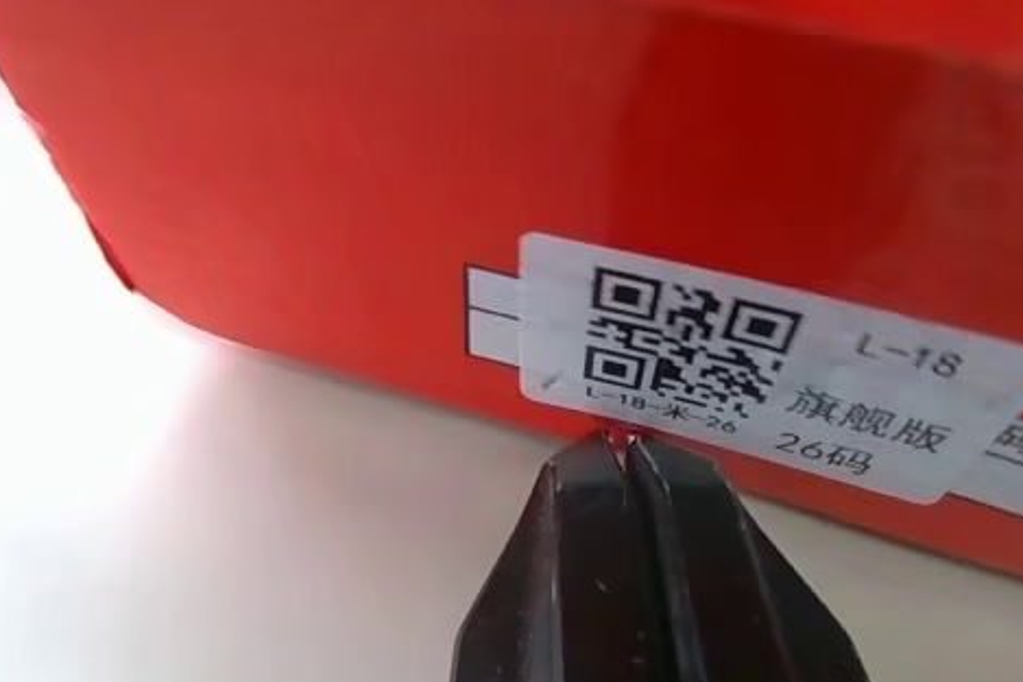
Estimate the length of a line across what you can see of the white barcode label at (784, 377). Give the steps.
Real span ≈ 4.8 cm
Endpoints: (520, 313), (1001, 431)
Span in the image = √((1001 − 520)² + (431 − 313)²) = 495 px
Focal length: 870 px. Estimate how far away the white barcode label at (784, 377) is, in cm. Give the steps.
Depth = focal length × real span ÷ span in the image = 870 × 4.8 ÷ 495 = 8.4 cm
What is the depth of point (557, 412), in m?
0.10
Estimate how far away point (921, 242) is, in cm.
6.7
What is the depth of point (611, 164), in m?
0.07
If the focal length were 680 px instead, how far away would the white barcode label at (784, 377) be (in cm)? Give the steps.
Depth = focal length × real span ÷ span in the image = 680 × 4.8 ÷ 495 = 6.6 cm
